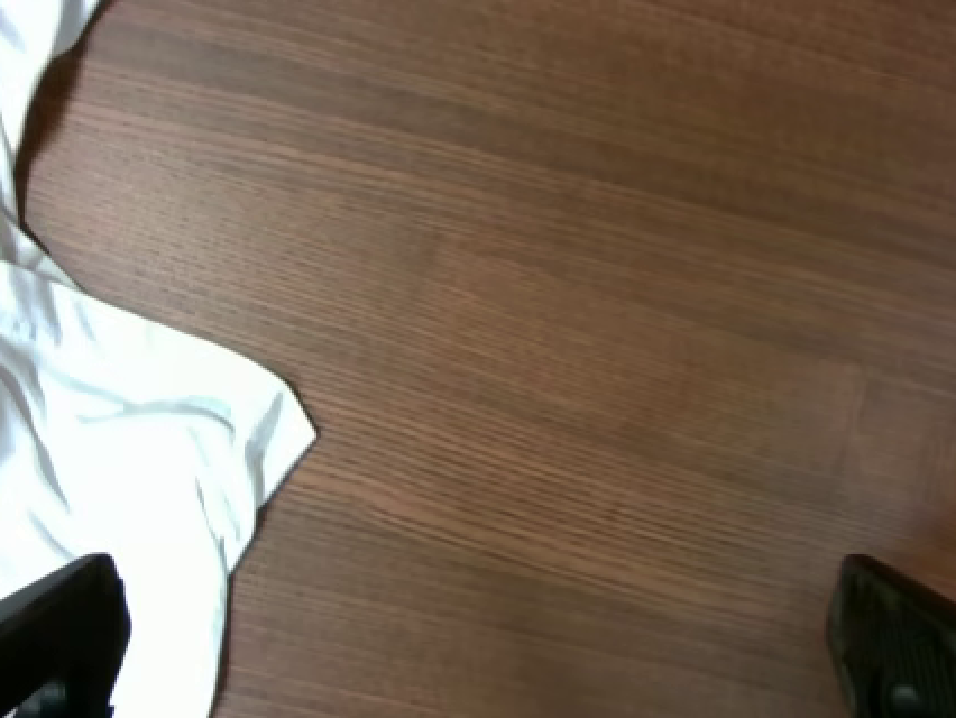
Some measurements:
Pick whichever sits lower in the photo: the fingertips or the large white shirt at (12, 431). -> The fingertips.
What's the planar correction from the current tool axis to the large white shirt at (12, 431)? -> 148 millimetres left; 56 millimetres down.
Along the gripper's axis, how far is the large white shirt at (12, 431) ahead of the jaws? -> 120 millimetres.
